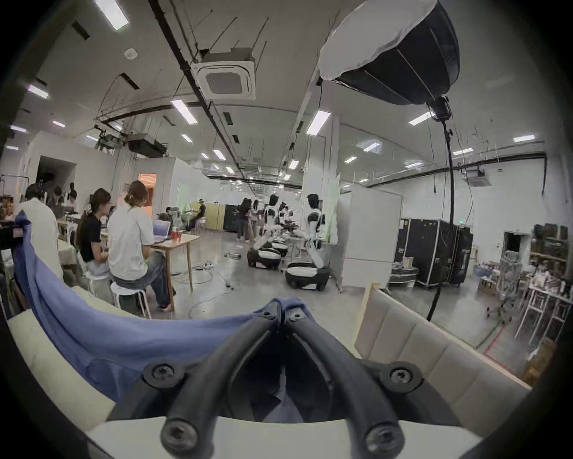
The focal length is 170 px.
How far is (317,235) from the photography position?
272.0 centimetres

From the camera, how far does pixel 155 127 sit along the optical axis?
15.271 feet

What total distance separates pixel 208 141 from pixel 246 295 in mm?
6943

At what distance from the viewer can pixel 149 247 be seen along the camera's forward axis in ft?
3.363

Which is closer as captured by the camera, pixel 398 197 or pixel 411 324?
pixel 411 324

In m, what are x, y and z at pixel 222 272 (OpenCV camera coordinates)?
(-1.156, 0.759, 2.864)

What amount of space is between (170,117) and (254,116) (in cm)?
351.4

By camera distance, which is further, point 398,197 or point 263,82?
point 263,82

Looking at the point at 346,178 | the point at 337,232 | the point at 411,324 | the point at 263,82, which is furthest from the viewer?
the point at 346,178

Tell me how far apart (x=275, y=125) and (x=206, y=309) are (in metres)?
6.647

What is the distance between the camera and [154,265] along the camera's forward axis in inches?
45.93

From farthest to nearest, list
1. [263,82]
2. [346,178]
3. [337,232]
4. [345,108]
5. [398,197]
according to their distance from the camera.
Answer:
[346,178], [345,108], [263,82], [337,232], [398,197]

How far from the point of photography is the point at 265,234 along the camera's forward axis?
11.421ft

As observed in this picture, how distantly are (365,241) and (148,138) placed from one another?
734.2cm

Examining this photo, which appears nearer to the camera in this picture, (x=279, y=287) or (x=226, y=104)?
(x=279, y=287)

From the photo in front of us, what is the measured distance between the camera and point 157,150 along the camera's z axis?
4.939 m

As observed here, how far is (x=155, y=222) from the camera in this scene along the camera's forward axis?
1470 millimetres

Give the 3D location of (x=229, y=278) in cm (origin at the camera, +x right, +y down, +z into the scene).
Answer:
(-95.6, 80.7, 267.6)

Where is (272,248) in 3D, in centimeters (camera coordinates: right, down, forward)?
(-33.8, 43.1, 397.7)

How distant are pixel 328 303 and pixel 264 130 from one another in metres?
6.820

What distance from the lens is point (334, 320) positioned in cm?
174.9

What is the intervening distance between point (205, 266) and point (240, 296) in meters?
1.203

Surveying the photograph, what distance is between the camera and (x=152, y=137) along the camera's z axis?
4.381 m
